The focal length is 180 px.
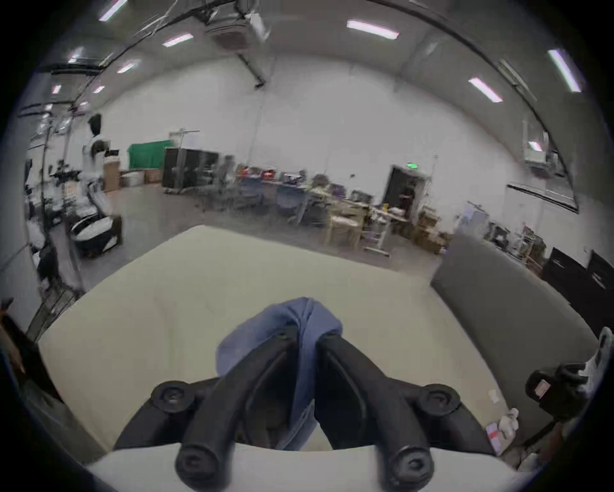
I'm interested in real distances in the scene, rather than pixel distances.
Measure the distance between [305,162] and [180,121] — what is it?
5569mm

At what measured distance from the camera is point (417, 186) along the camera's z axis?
5710 mm

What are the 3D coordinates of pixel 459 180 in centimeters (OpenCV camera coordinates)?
(583.6, -254.9, 509.3)

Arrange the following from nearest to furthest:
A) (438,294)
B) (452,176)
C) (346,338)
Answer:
1. (346,338)
2. (438,294)
3. (452,176)

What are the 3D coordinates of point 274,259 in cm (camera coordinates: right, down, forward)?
(-20.5, 8.2, 111.8)

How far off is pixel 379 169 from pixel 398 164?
29.21 inches

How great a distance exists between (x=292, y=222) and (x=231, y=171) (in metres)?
1.661

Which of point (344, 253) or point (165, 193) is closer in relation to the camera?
point (344, 253)

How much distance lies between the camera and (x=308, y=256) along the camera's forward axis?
127.9 cm

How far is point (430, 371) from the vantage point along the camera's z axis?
0.514 m

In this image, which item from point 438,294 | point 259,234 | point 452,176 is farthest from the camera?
point 452,176

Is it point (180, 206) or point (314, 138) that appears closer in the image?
point (180, 206)

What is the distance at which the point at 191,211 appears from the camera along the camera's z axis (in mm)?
3088

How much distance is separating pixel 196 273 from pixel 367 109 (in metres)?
6.481

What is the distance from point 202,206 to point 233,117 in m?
3.867

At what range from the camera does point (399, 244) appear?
4.430m

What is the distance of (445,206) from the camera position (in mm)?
5546

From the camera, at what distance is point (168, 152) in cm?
352.6

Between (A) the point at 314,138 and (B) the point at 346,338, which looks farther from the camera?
(A) the point at 314,138

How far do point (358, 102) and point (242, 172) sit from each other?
437.6 cm

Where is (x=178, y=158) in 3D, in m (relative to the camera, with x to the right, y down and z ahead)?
(-3.367, -2.310, 3.613)

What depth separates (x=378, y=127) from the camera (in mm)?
4808

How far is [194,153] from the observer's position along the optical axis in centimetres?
409.3
